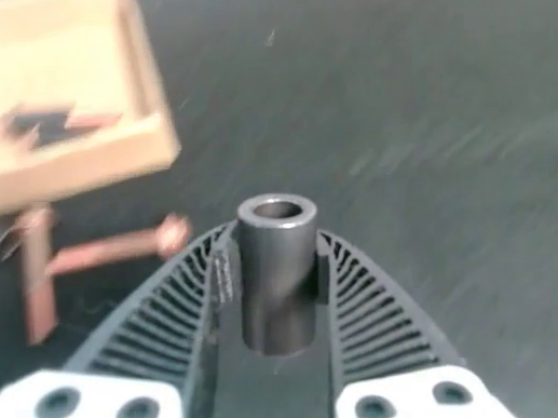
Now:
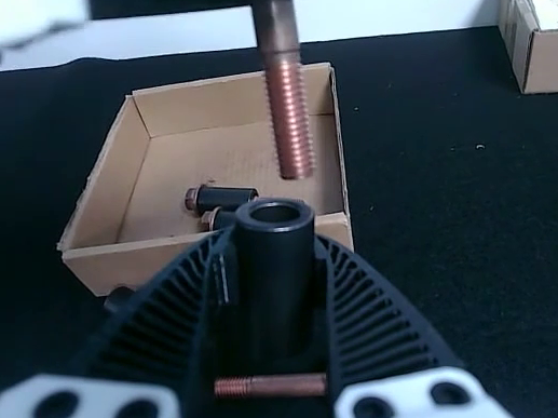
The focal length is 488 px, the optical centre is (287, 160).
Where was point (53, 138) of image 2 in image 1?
out of view
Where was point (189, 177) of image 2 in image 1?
out of view
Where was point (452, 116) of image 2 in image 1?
[246, 15]
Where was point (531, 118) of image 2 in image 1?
[308, 12]
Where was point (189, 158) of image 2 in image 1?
out of view
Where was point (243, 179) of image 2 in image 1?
[57, 97]
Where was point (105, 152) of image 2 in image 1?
out of view
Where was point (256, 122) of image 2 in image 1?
[59, 37]
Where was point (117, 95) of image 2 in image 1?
out of view
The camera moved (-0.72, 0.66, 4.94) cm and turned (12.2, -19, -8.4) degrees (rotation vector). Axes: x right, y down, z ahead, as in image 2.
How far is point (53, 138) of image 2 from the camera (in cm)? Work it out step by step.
Same point in image 1: out of view, so can't triangulate
Depth ≈ 43.6 cm
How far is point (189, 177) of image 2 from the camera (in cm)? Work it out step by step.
Same point in image 1: out of view, so can't triangulate
Depth ≈ 36.0 cm
